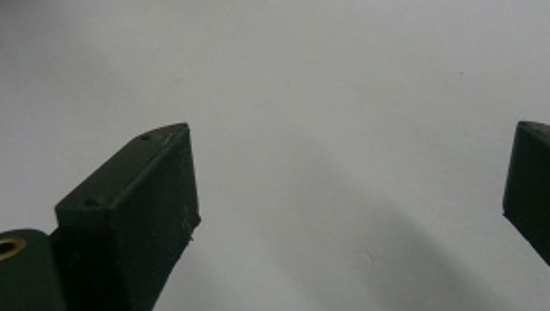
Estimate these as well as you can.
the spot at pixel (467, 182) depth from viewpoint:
14.1 centimetres
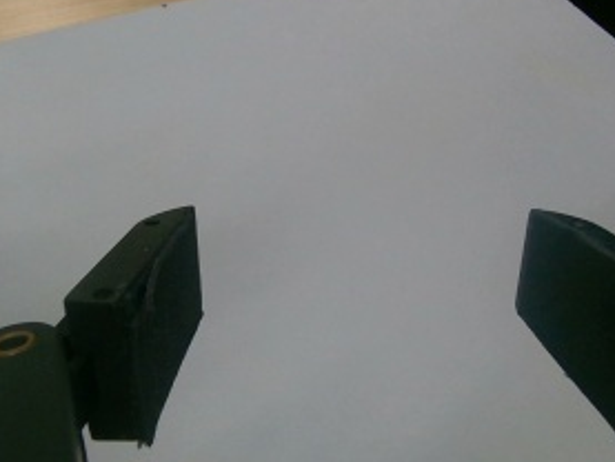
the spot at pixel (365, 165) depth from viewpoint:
30.2 centimetres
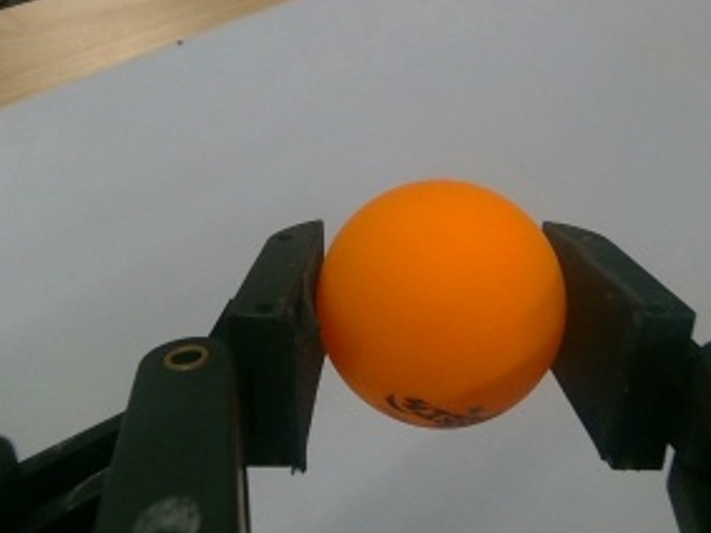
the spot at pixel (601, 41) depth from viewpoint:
35.0 centimetres
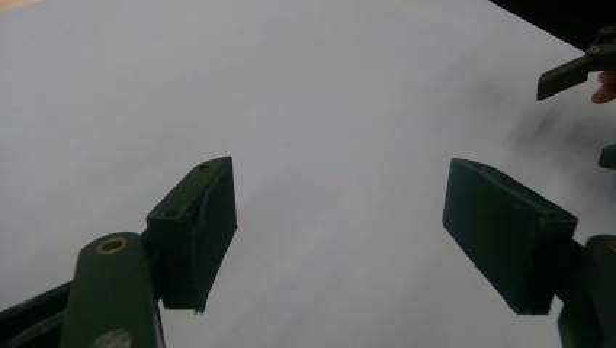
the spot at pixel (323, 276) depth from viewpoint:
19.3 centimetres
